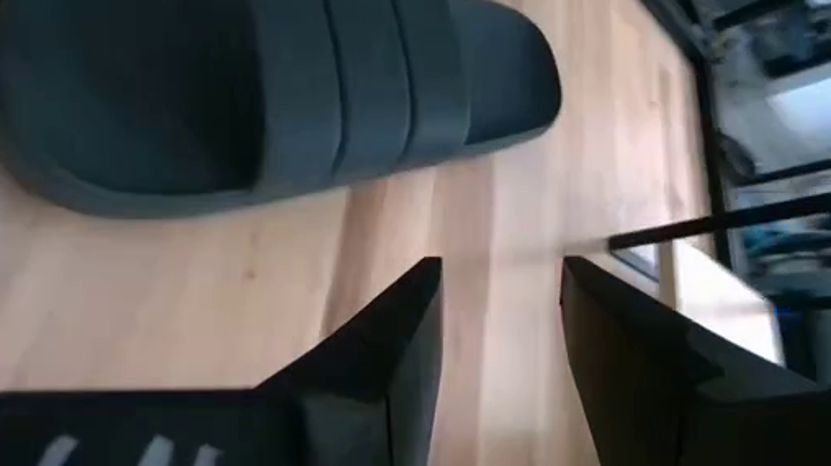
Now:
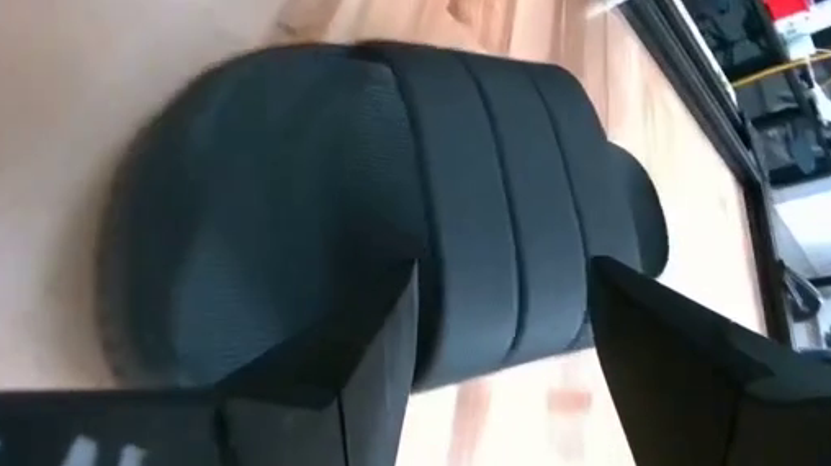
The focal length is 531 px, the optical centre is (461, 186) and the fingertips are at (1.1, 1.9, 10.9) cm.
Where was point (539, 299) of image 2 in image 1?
[362, 113]
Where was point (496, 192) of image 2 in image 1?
[316, 24]
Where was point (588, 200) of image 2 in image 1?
[414, 35]
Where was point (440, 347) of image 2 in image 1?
[269, 148]
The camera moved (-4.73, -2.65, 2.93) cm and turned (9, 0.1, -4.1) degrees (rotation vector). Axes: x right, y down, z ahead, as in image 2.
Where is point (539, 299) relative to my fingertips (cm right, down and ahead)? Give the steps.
Same point in image 1: (362, 113)
Lens distortion: small
Corrected for the turn = (362, 113) rotated by (-9, -0.1, 4.1) degrees = (364, 190)
Shift in x = 364 - 539 = -175 px
Pixels from centre = 364 - 461 = -97 px
Depth = (focal length · move right - pixels from centre · move ahead) / shift = (531 · (-4.73) - (-97) · 2.93) / (-175) = (-2511.63 - (-284.21)) / (-175) = -2227.42 / (-175) = 12.7 cm
Right of the camera = (x - centre x) · depth / focal length = (539 - 461) · 12.7 / 531 = 1.9 cm
Down from the camera = (y - centre y) · depth / focal length = (299 - 186) · 12.7 / 531 = 2.7 cm
From the fingertips = (right, down, depth) - fingertips = (1.9, 2.7, 12.7) - (1.1, 1.9, 10.9) = (0.8, 0.8, 1.8) cm
If I closed now, would that point be between the fingertips? maybe
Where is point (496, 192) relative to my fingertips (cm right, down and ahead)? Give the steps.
Same point in image 1: (316, 24)
Lens distortion: small
Corrected for the turn = (316, 24) rotated by (-9, -0.1, 4.1) degrees = (329, 102)
Shift in x = 329 - 496 = -167 px
Pixels from centre = 329 - 461 = -132 px
Depth = (focal length · move right - pixels from centre · move ahead) / shift = (531 · (-4.73) - (-132) · 2.93) / (-167) = (-2511.63 - (-386.76)) / (-167) = -2124.87 / (-167) = 12.7 cm
Right of the camera = (x - centre x) · depth / focal length = (496 - 461) · 12.7 / 531 = 0.8 cm
Down from the camera = (y - centre y) · depth / focal length = (192 - 186) · 12.7 / 531 = 0.1 cm
From the fingertips = (right, down, depth) - fingertips = (0.8, 0.1, 12.7) - (1.1, 1.9, 10.9) = (-0.3, -1.8, 1.8) cm
If I closed now, would that point be between the fingertips? no
